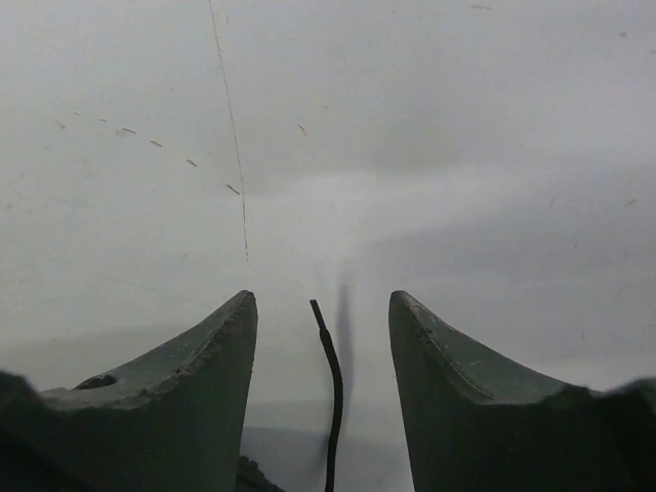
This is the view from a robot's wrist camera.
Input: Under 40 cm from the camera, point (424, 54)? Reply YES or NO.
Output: YES
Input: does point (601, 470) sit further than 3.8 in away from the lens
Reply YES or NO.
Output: NO
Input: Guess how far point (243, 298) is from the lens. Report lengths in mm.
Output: 136 mm
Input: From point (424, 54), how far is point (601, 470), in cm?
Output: 17.5 cm
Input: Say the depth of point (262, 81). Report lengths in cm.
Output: 17.6 cm
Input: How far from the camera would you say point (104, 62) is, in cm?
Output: 16.6 cm
